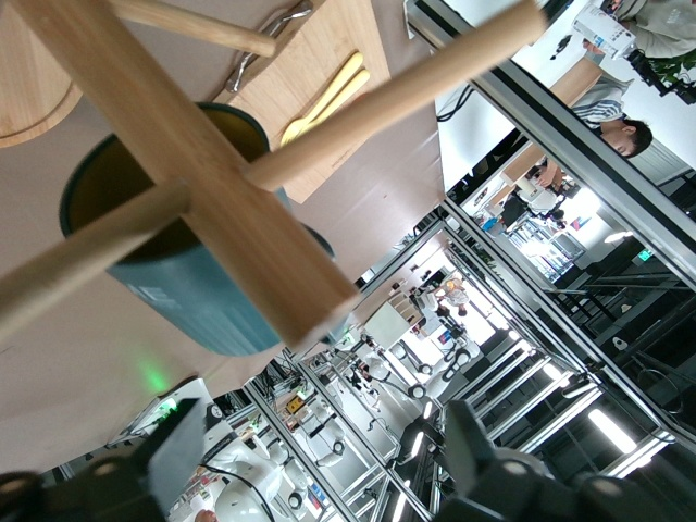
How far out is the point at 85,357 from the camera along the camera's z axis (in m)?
0.662

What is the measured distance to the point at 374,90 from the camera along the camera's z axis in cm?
10.1

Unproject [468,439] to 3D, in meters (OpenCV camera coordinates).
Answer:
(0.034, 0.051, 0.123)

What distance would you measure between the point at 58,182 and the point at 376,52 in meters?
0.395

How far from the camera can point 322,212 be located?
2.965 feet

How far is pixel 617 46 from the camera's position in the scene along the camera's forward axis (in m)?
1.191

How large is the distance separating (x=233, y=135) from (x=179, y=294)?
0.195ft

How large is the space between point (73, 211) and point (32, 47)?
0.684 feet

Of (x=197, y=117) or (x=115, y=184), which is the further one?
(x=115, y=184)

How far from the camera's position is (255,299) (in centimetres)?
10.8

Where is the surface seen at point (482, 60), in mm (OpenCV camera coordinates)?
(29, -46, 94)

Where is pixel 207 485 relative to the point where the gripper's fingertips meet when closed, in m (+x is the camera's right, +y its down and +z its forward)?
(-0.364, 0.508, 0.920)

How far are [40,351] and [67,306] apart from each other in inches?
3.73

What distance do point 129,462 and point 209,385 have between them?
4.616 ft

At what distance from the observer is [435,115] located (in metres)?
0.925

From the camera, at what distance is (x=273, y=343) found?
20.0 centimetres

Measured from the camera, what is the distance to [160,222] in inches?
4.21

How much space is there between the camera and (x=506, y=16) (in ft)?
0.301

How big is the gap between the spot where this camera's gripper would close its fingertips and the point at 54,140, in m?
0.339

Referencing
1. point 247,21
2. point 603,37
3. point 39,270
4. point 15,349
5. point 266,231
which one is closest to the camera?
point 39,270

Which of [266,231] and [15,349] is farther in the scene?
[15,349]

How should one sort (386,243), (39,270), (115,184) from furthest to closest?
(386,243) > (115,184) > (39,270)

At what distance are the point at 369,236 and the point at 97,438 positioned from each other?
916 millimetres

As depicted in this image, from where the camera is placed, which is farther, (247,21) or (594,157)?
(594,157)

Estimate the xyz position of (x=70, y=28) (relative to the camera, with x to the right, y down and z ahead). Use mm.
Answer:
(-82, -69, 123)

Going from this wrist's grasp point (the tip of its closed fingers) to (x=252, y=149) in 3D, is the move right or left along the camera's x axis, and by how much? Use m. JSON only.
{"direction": "left", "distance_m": 0.025}

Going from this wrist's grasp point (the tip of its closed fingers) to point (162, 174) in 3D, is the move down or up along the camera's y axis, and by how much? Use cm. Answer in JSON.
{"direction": "up", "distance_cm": 8.7}
